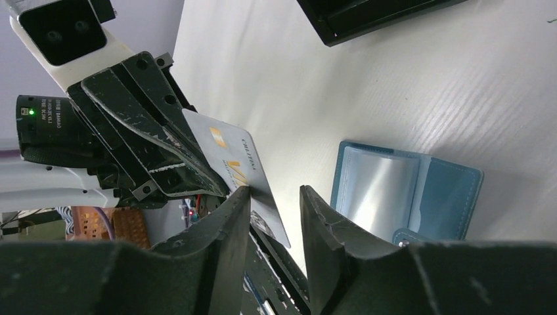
If the left and right halves of the photo were swapped, would the wallet at (404, 193) end up in the right half?

no

In a depth map coloured red for near and blue for far, would the wallet at (404, 193) be bluer than the pale credit card at (225, 141)?

yes

With a depth crop keeping only points farther than some threshold, which of the wallet at (404, 193) or the pale credit card at (225, 141) could be kept while the other is removed?

the wallet

If one sentence says the wallet at (404, 193) is not left of centre and another says the wallet at (404, 193) is not right of centre, which sentence is wrong, the first or the second?

the second

Trimming the image upward from its lower edge, which of the wallet at (404, 193) or the pale credit card at (225, 141) is the last to be trimmed off?

the pale credit card

